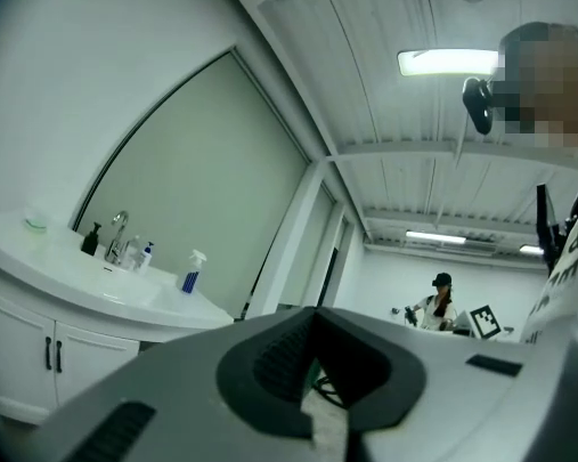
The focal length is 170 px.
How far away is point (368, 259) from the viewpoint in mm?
4218

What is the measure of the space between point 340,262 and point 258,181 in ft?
7.962

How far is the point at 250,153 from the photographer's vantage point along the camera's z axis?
4.952 feet

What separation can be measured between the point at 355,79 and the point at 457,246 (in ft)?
13.598

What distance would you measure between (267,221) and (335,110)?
1.508 meters

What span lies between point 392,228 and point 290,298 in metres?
2.812

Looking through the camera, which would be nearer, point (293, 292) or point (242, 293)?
point (242, 293)

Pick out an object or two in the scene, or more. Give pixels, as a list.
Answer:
- cabinet (33, 309)

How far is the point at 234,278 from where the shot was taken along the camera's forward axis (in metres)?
1.593

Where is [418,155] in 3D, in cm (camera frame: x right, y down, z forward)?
(146.7, -87.0, 152.8)

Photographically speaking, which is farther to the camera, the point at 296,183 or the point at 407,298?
the point at 407,298

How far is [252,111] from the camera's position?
4.678 feet

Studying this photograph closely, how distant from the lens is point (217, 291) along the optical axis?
1.463 m

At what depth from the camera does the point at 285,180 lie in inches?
76.88

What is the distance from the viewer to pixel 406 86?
107.9 centimetres

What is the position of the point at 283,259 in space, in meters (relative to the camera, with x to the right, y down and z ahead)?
(-0.063, 0.303, 1.828)

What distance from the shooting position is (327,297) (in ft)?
10.380

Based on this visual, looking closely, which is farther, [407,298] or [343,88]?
[407,298]
